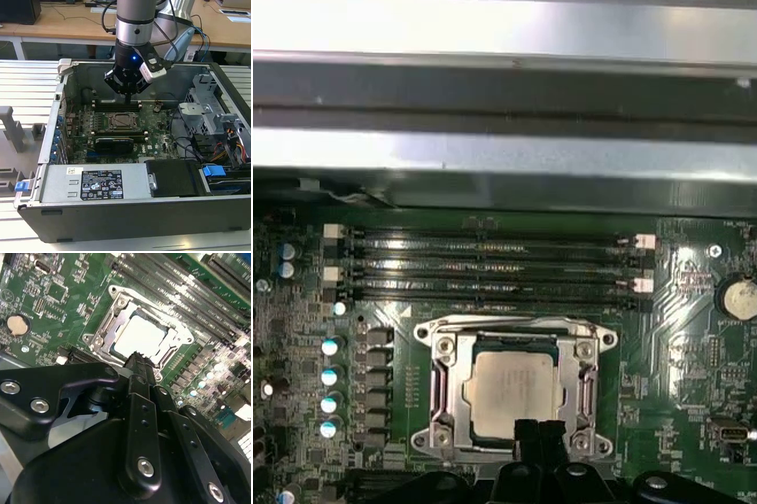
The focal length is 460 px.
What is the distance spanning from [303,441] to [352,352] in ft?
0.172

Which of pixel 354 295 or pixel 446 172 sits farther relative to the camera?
pixel 354 295

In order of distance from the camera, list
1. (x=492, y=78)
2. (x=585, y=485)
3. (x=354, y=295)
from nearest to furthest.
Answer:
(x=492, y=78), (x=585, y=485), (x=354, y=295)

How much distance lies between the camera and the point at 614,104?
0.266ft

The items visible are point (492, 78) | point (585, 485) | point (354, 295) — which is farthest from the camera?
point (354, 295)

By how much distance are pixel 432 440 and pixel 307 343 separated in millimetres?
80

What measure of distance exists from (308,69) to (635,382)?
0.671 ft

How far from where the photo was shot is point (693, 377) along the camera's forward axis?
0.229m

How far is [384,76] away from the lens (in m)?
0.081

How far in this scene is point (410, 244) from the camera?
22.9cm

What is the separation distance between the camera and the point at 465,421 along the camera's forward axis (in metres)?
0.223

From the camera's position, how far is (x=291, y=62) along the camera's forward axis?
8.1 cm

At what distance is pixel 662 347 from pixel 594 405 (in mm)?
45

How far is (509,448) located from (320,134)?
7.34 inches

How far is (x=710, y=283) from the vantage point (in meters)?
0.229

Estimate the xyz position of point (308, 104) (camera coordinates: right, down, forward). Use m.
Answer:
(-0.035, -0.026, 0.082)

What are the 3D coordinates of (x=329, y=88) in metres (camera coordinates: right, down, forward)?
(-0.031, -0.029, 0.081)

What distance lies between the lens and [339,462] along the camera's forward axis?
230mm

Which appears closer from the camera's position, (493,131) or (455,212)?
(493,131)

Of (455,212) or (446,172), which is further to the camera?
(455,212)

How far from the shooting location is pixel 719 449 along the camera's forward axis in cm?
22.8

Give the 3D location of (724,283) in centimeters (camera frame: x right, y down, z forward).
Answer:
(11.1, 1.6, 22.8)

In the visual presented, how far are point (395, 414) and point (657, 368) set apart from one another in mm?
136
